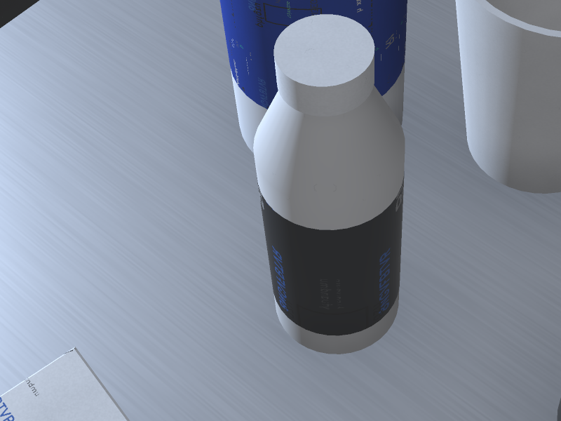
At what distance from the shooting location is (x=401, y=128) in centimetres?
34.4

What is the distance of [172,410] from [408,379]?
0.300ft

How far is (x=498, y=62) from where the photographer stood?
38.6 cm

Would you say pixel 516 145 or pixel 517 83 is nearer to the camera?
pixel 517 83

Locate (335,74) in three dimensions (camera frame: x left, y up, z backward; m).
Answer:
(-0.016, 0.040, -0.304)

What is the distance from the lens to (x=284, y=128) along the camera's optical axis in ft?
1.063

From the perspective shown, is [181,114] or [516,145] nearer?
[516,145]

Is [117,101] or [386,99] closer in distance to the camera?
[386,99]

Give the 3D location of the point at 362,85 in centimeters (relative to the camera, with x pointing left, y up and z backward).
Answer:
(-2.4, 3.7, -30.8)

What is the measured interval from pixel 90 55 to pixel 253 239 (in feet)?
0.464

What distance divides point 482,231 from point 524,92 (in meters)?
0.072

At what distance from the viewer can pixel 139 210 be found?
18.05 inches

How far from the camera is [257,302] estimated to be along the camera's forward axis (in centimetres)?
42.6

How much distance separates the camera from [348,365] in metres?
0.407

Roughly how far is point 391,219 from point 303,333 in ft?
0.240

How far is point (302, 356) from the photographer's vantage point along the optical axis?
16.15 inches

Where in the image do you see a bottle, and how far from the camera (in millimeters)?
[331, 188], 327 millimeters

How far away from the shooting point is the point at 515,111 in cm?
40.4
